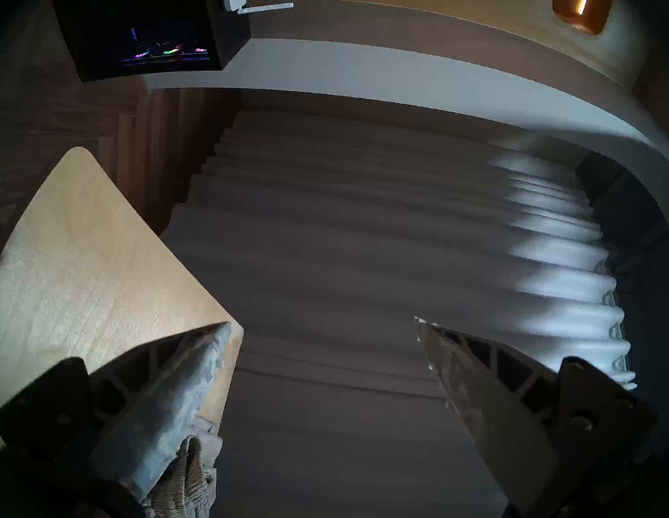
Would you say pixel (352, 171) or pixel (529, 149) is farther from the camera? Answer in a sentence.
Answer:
Pixel (529, 149) is further.
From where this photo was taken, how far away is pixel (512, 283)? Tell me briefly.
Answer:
4.5 feet from the camera.
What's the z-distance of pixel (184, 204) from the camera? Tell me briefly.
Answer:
Roughly 4.8 feet from the viewpoint.
